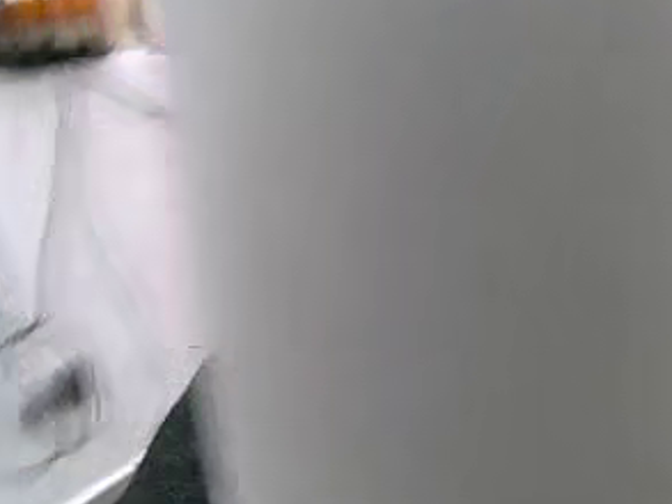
Camera-to-spot at x=317, y=143 range?
[a] 26mm [b] 107mm [c] 53mm
[c] 53mm
The spot at x=269, y=152 is how far from the camera?
[a] 12mm [b] 26mm [c] 117mm [d] 55mm
[d] 55mm
What's the camera depth reading for the spot at x=624, y=218?
[a] 202mm [b] 100mm [c] 25mm [d] 50mm
[d] 50mm
